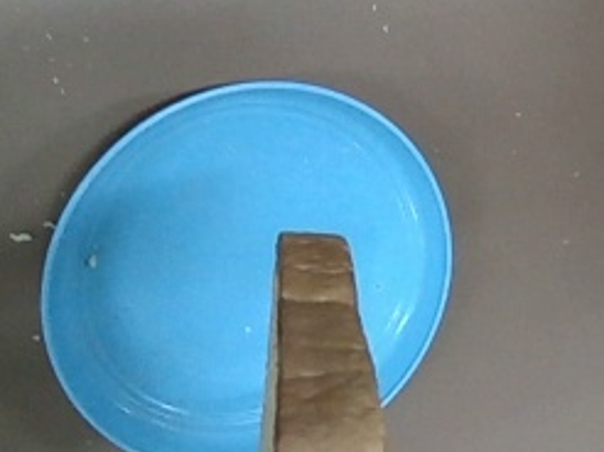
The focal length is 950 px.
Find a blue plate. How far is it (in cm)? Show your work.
Location: (158, 291)
Endpoints: (54, 370), (432, 174)
Size in the image = √((432 - 54)² + (370 - 174)²) = 426 px
Physical size ≈ 19.6 cm
Depth = focal length × physical size / size in the image = 950 × 19.6 / 426 = 43.7 cm
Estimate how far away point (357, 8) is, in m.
0.439
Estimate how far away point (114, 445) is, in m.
0.470
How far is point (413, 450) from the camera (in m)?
0.549
